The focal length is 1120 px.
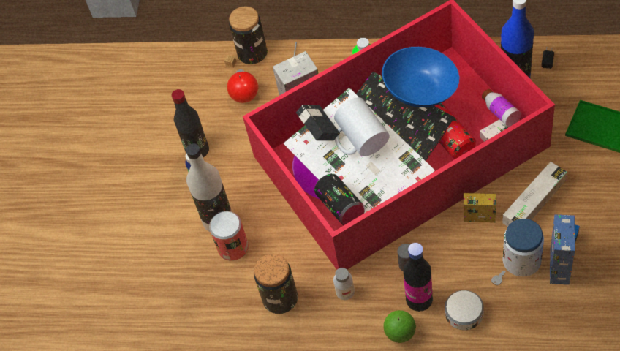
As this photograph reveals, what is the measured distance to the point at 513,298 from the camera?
98.07 inches

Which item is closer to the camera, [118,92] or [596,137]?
[596,137]

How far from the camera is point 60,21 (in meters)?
4.08

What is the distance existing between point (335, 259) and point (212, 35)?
1.63m

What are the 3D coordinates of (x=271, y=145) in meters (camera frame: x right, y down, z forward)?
(-0.095, -0.075, 2.768)

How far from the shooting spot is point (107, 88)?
295.2 cm

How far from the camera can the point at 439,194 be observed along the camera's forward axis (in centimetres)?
256.3

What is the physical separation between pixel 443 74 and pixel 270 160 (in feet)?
1.56

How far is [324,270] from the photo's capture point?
2.58 metres

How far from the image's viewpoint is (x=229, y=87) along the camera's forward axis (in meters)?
2.83

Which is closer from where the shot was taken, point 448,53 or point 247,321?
point 247,321

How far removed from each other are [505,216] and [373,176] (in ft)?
1.03

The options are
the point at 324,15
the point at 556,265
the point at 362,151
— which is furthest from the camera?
the point at 324,15

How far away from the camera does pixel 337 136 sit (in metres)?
2.64

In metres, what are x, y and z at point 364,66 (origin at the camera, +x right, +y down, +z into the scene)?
(0.133, -0.267, 2.742)

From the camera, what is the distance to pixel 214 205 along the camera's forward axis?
2.57 meters

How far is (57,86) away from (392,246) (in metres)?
1.02
